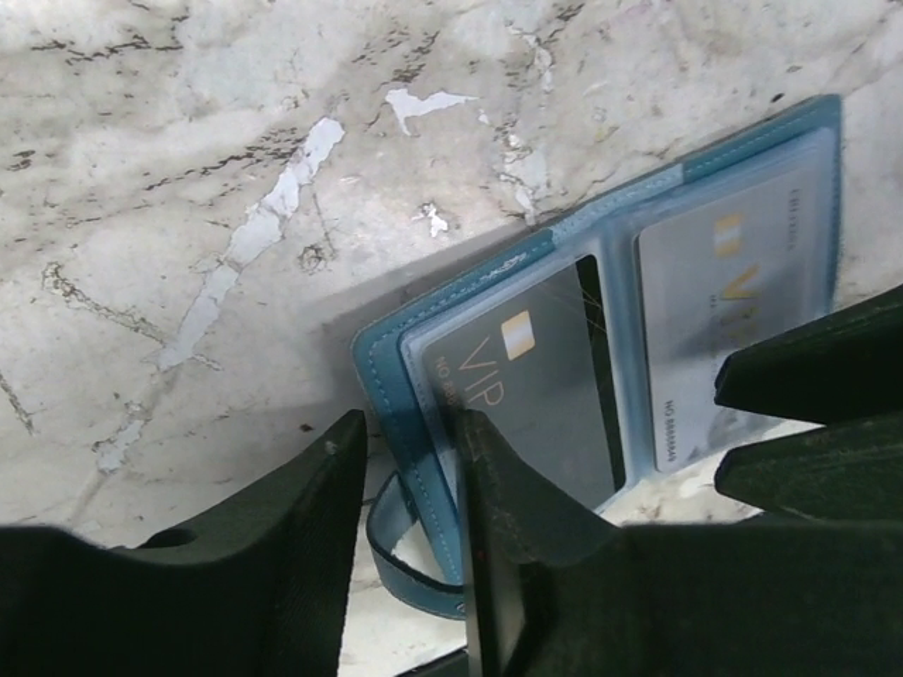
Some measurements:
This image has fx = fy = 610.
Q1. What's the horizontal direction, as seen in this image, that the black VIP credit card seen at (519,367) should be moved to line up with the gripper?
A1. left

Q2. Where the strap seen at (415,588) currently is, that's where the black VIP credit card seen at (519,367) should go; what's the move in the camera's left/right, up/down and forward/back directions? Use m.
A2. left by 0.027 m / down by 0.061 m / forward by 0.007 m

